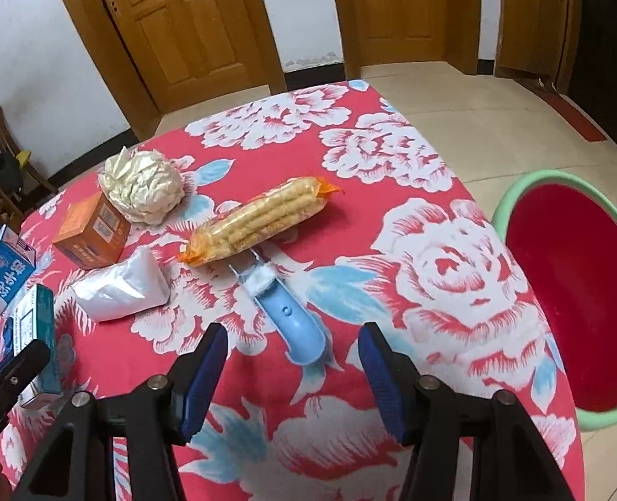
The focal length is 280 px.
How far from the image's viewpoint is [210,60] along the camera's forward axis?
1363mm

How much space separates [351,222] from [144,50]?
1.90 m

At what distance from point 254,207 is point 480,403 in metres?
0.13

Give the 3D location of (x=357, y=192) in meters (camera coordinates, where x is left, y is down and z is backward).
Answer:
(-0.034, -0.039, -0.187)

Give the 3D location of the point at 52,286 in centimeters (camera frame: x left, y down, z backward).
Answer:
(25.4, 3.4, -19.2)

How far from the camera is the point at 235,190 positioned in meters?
0.21

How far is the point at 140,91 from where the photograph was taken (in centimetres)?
135.6

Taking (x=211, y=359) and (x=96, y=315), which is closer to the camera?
(x=211, y=359)

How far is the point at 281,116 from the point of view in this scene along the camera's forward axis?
0.864 feet

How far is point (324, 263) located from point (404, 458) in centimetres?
11.3

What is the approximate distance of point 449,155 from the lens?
98.5 cm

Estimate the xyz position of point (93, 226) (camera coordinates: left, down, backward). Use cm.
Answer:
(15.9, -1.9, -16.3)

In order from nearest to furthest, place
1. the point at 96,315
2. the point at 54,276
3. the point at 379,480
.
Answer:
the point at 379,480, the point at 96,315, the point at 54,276

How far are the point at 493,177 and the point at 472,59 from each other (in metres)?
1.17

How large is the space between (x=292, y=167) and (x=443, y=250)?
0.13 m

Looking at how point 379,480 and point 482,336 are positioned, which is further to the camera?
point 482,336

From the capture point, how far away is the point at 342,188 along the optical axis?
19.2cm

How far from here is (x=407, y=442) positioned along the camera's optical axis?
2.40 inches

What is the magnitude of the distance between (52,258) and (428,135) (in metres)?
1.28

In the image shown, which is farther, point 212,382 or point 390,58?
point 390,58

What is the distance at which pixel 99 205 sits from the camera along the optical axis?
172 mm

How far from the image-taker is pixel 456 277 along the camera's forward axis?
0.14 m

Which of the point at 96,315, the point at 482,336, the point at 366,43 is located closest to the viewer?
the point at 482,336
